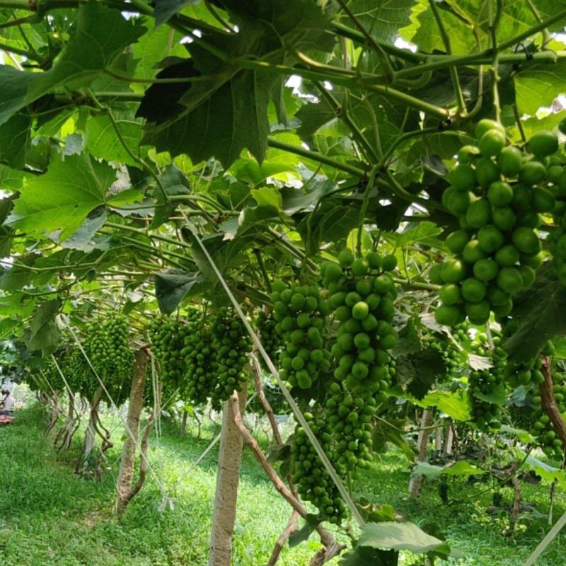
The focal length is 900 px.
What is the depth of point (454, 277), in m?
0.845
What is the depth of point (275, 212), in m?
1.316
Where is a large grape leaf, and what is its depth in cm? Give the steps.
Location: (61, 196)
Endpoints: (11, 226), (109, 166)
Size in pixels = √((109 − 11)² + (226 − 166)²) = 115 px
Actual size ≈ 18.0 cm
Distance from the camera = focal length × actual size / size in pixels = 900 × 18.0 / 115 = 140.9 cm
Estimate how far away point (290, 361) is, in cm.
116.8
